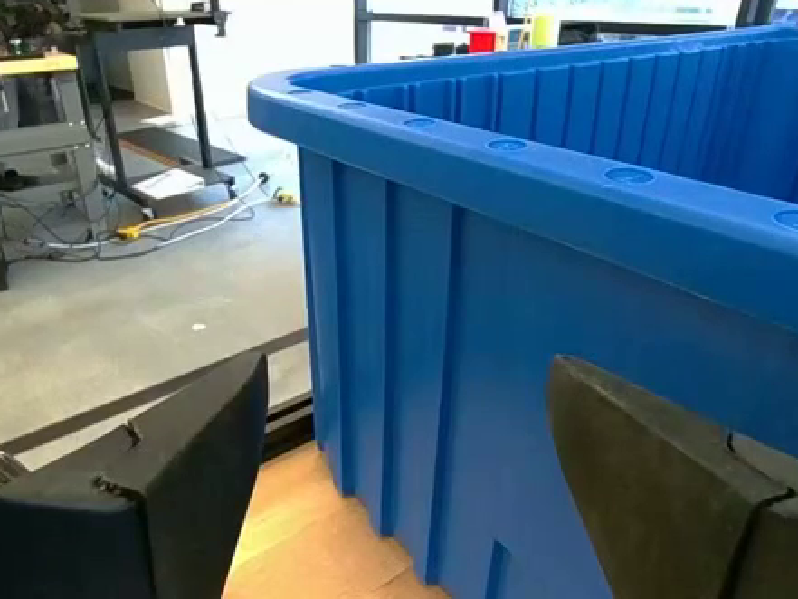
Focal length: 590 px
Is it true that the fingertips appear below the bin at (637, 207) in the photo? yes
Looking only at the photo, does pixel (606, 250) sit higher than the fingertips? yes
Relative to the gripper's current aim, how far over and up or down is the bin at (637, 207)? 4.0 cm to the right, then 3.2 cm up
